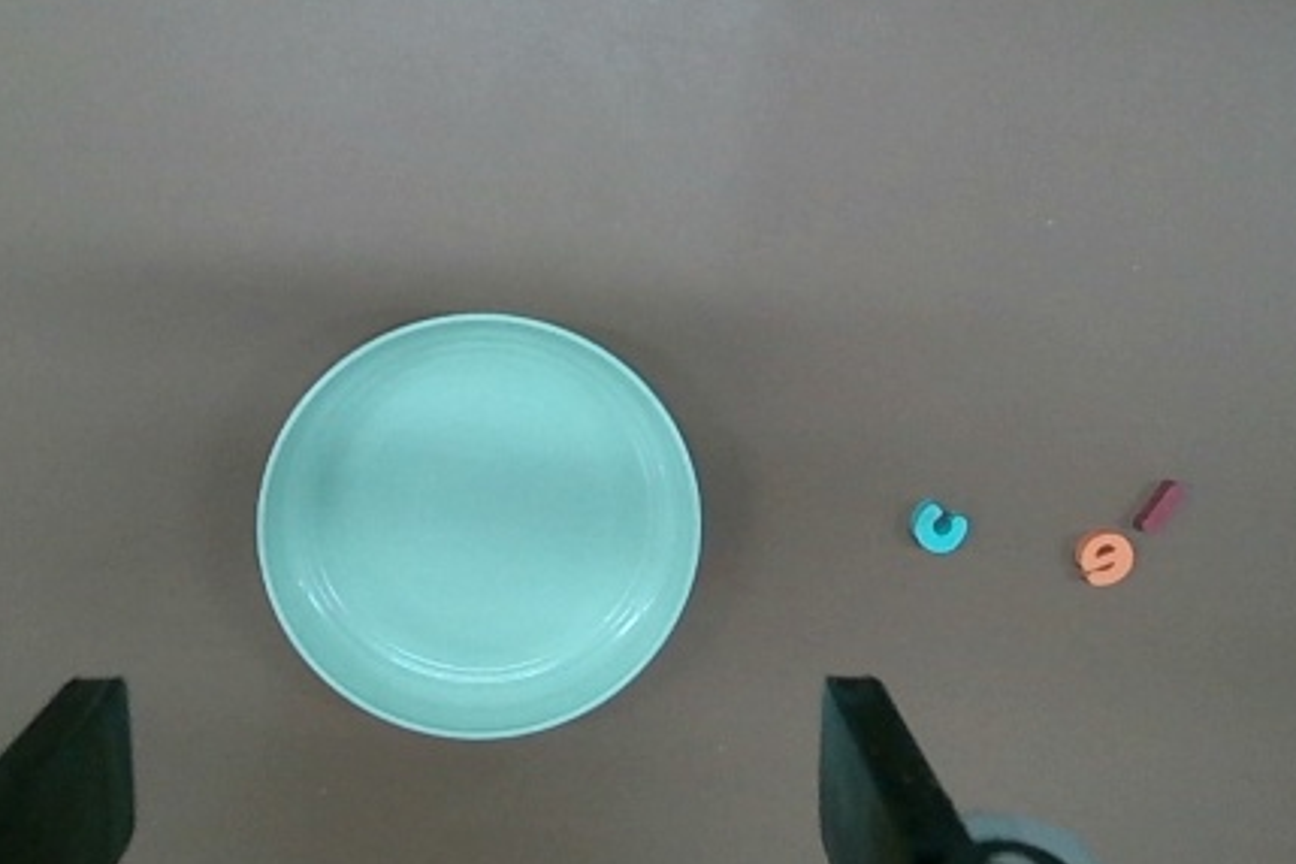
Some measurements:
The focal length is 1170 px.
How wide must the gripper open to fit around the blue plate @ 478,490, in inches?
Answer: Around 7.7 inches.
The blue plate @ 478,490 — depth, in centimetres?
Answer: Around 54.1 centimetres.
